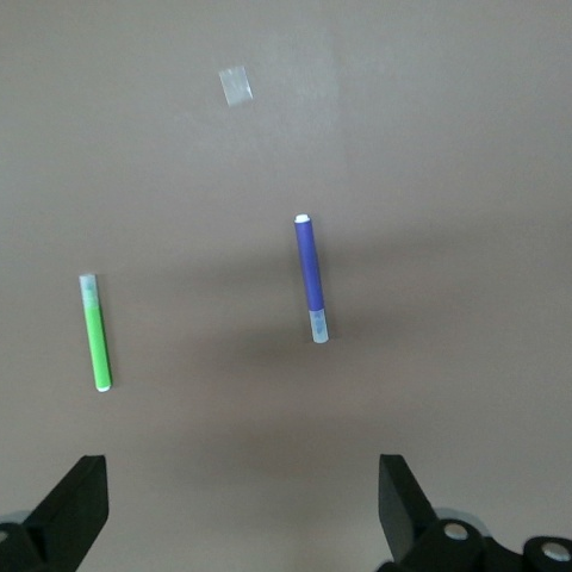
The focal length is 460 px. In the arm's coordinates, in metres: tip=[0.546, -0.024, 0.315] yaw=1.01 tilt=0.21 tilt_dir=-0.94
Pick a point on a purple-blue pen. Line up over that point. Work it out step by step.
Purple-blue pen: pixel (309, 274)
Going straight down, the gripper lands at: (287, 264)
Error right in the image: about 0.022 m
Error up in the image: about -0.009 m
Image right, in the arm's axes = (cos(yaw), sin(yaw)) = (cos(1.01), sin(1.01)) = (0.532, 0.847)
Image up, in the arm's axes = (-sin(yaw), cos(yaw)) = (-0.847, 0.532)
Move = error right * image right + error up * image up = 0.022 * (0.532, 0.847) + (-0.009) * (-0.847, 0.532) = (0.019, 0.014) m
New position = tip + move = (0.546, -0.024) + (0.019, 0.014) = (0.565, -0.010) m
Length of the move = sqrt(0.019^2 + 0.014^2) = 0.024 m
Lined up before the move (within 0.02 m)? 0.024 >= 0.02, so no
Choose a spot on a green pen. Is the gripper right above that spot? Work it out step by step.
Green pen: pixel (95, 333)
Going straight down, the gripper lands at: (287, 264)
Error right in the image: about -0.207 m
Error up in the image: about -0.073 m
Image right, in the arm's axes = (cos(yaw), sin(yaw)) = (cos(1.01), sin(1.01)) = (0.532, 0.847)
Image up, in the arm's axes = (-sin(yaw), cos(yaw)) = (-0.847, 0.532)
Move = error right * image right + error up * image up = -0.207 * (0.532, 0.847) + (-0.073) * (-0.847, 0.532) = (-0.048, -0.214) m
New position = tip + move = (0.546, -0.024) + (-0.048, -0.214) = (0.498, -0.238) m
Length of the move = sqrt((-0.048)^2 + (-0.214)^2) = 0.219 m
Lined up (within 0.02 m)? 0.219 >= 0.02, so no
